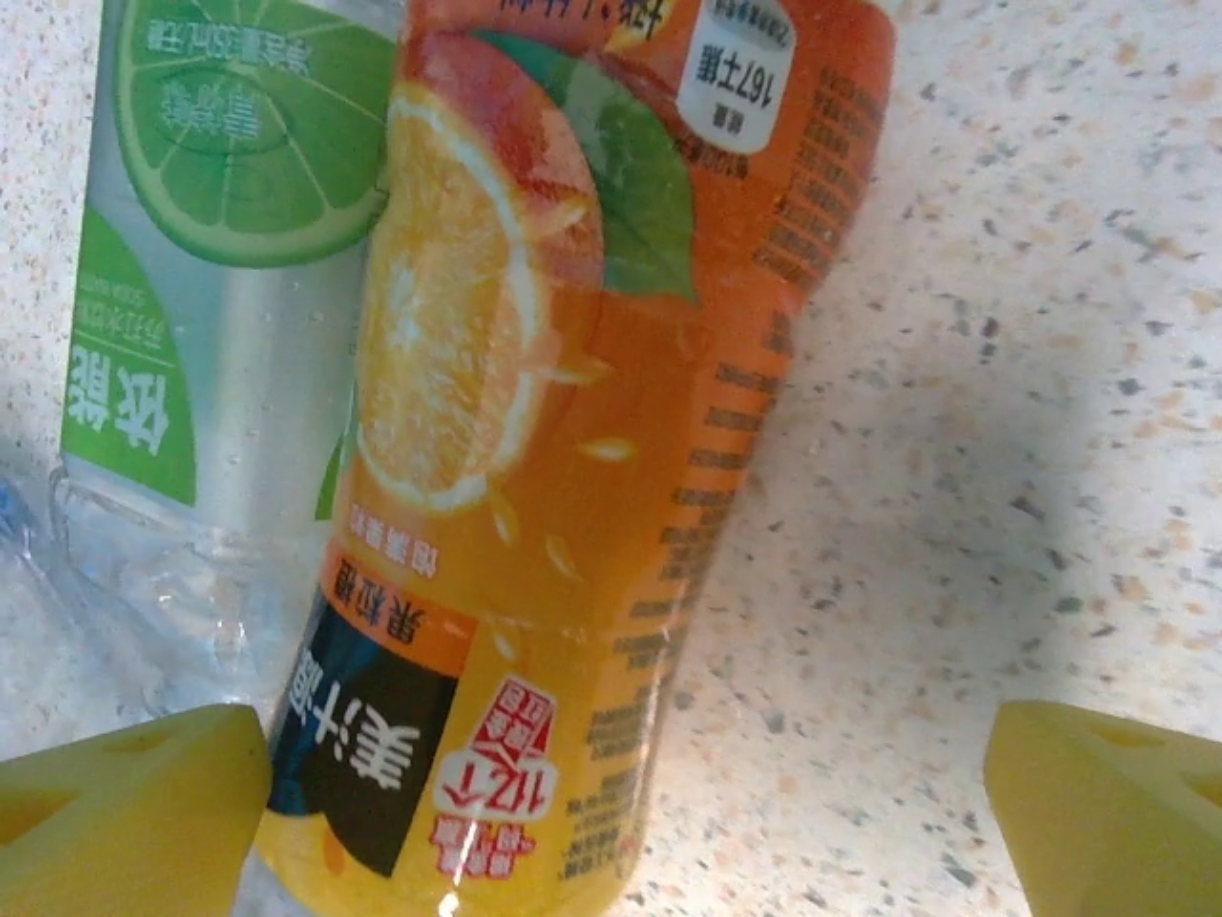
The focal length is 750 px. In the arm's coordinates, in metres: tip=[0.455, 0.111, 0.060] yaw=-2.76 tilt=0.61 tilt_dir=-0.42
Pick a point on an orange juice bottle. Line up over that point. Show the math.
Orange juice bottle: at (631, 180)
Where the gripper would land: (624, 743)
Error right in the picture ≈ 0.008 m
Error up in the picture ≈ 0.063 m
Picture right, in the arm's axes = (cos(yaw), sin(yaw)) = (cos(-2.76), sin(-2.76)) = (-0.928, -0.372)
Picture up, in the arm's axes = (-sin(yaw), cos(yaw)) = (0.372, -0.928)
Move = error right · picture right + error up · picture up = 0.008 · (-0.928, -0.372) + 0.063 · (0.372, -0.928) = (0.016, -0.061) m
Goal = tip + move = (0.455, 0.111) + (0.016, -0.061) = (0.471, 0.050) m
Length of the move = √(0.016² + (-0.061)²) = 0.063 m
Lined up already (within 0.02 m)? 0.063 ≥ 0.02, so no
